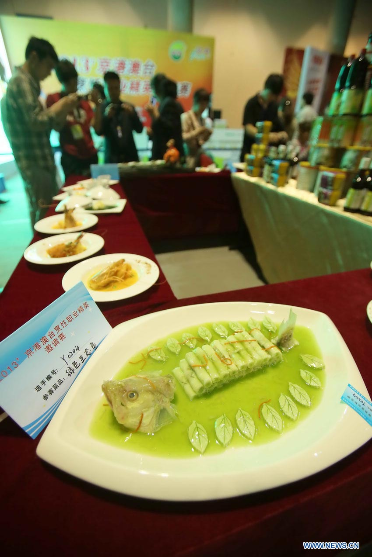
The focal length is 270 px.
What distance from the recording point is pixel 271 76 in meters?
2.90

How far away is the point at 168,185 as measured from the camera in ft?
9.12

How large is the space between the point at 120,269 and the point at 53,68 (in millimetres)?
2093

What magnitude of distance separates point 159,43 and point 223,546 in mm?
5947

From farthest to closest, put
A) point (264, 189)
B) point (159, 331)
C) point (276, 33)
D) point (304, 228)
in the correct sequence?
point (276, 33)
point (264, 189)
point (304, 228)
point (159, 331)

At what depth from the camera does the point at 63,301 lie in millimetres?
529

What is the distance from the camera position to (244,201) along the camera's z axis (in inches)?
110

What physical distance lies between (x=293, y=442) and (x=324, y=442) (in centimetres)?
5

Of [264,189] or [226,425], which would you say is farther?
[264,189]

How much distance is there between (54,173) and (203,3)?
4.88 metres

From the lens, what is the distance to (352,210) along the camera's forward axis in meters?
1.56

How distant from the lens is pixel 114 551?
0.34 metres

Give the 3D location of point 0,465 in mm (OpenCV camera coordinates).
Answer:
(-287, 291, 425)

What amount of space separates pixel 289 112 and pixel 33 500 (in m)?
5.70

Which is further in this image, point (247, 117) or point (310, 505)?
point (247, 117)

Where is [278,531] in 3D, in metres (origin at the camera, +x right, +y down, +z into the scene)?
(0.14, 0.37, 0.41)

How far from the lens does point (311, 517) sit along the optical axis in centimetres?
43

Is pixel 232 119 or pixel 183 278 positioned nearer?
pixel 183 278

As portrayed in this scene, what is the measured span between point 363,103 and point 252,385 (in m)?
1.86

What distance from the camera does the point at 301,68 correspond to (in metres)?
6.05

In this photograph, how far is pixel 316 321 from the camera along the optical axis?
683mm

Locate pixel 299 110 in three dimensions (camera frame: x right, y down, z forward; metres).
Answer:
(2.32, -3.46, 5.63)

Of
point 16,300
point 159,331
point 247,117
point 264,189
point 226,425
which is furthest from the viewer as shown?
point 247,117
